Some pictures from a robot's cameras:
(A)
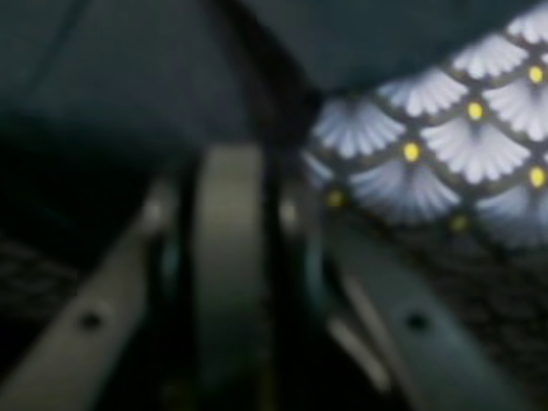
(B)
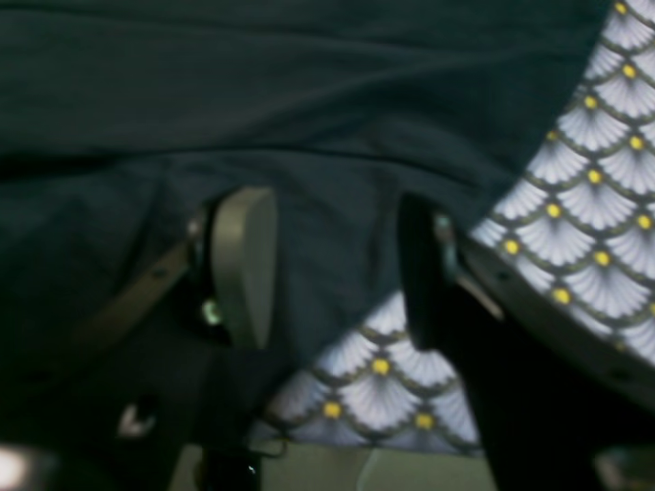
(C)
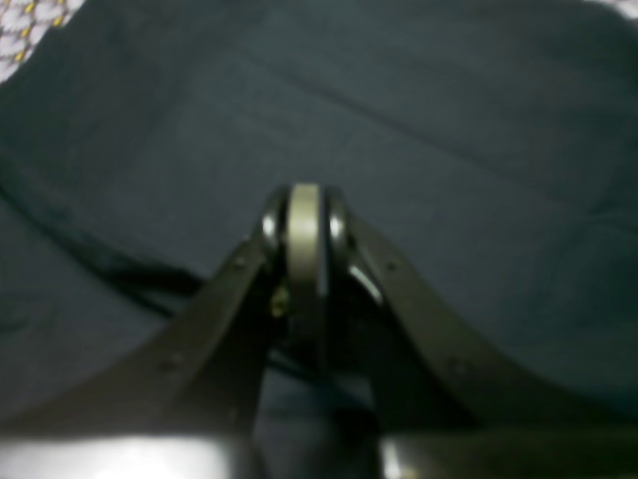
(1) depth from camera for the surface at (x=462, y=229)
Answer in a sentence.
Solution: Looking through the camera, the surface at (x=462, y=229) is about 16.5cm away.
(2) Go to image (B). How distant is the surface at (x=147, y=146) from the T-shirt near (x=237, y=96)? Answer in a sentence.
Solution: Between the T-shirt near (x=237, y=96) and the surface at (x=147, y=146), the distance is 5.3cm.
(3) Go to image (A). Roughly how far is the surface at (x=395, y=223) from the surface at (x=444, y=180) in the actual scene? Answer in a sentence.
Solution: The vector from the surface at (x=395, y=223) to the surface at (x=444, y=180) has a length of 1.9cm.
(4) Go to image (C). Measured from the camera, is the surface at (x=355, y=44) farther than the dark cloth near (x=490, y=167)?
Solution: Yes
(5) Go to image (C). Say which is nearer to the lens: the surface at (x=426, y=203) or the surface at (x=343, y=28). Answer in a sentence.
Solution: Looking at the surface at (x=426, y=203) and the surface at (x=343, y=28), the camera sits closer to the surface at (x=426, y=203).
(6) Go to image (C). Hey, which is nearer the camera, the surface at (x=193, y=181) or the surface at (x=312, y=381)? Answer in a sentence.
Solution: Between the surface at (x=193, y=181) and the surface at (x=312, y=381), the one that comes first in depth is the surface at (x=312, y=381).
